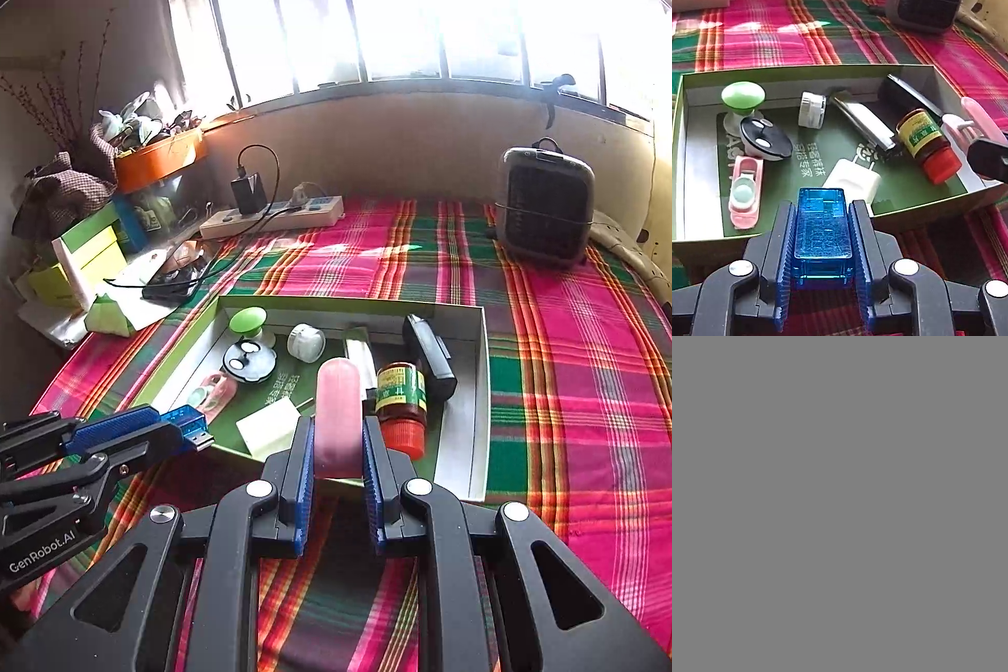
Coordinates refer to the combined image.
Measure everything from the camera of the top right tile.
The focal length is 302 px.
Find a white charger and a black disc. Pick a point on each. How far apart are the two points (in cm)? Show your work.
White charger: at (852, 181), depth ≈ 19.1 cm
Black disc: at (766, 140), depth ≈ 20.8 cm
Gap across the image ≈ 6.3 cm
Depth gap = 20.8 - 19.1 = 1.7 cm
Total distance = √(gap across the image² + depth gap²) = √(6.3² + 1.7²) = 6.5 cm
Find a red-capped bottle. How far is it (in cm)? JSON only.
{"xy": [928, 142], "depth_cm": 21.7}
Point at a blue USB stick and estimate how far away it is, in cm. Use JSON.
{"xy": [822, 235], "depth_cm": 10.7}
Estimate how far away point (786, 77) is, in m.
0.255
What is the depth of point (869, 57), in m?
0.354
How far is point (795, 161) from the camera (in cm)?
22.4
